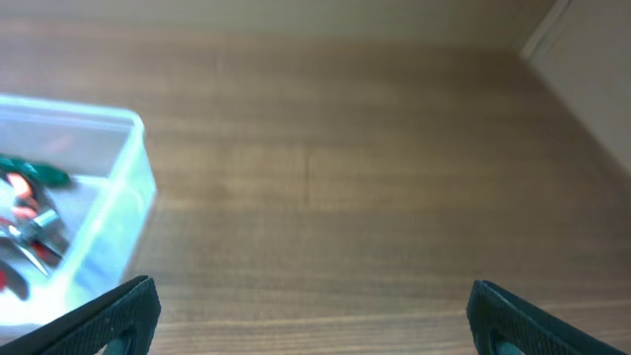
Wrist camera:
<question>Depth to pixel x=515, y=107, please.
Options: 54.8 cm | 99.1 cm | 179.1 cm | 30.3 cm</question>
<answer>54.8 cm</answer>
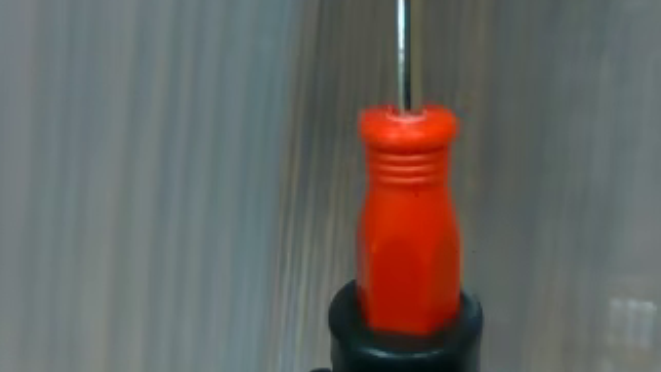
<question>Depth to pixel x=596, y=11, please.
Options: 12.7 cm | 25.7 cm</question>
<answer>12.7 cm</answer>
